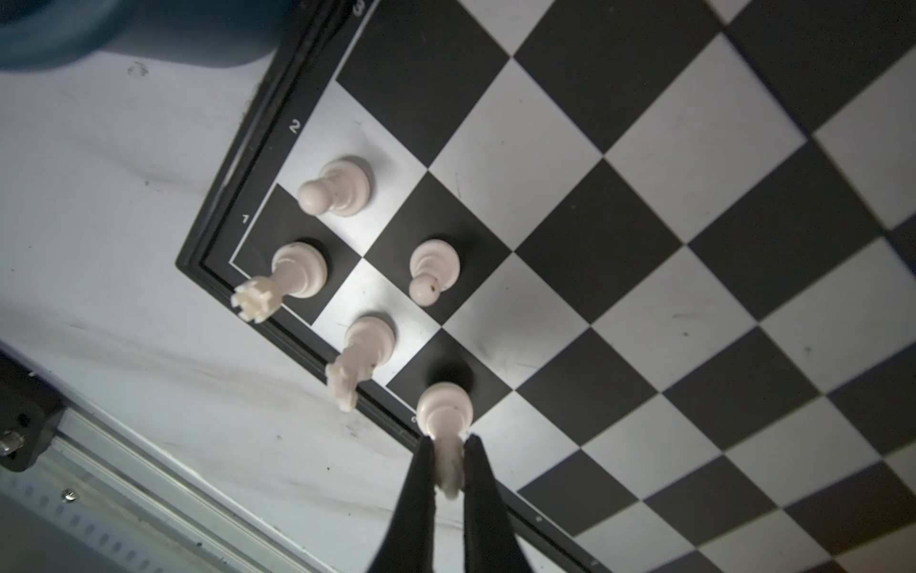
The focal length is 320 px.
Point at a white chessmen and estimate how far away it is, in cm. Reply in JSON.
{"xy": [335, 194], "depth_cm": 8.6}
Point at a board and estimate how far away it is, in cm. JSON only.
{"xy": [653, 162], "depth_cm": 8.9}
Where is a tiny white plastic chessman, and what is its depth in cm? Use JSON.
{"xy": [297, 279], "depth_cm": 10.2}
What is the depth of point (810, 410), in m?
0.11
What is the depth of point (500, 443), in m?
0.13
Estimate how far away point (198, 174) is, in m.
0.13
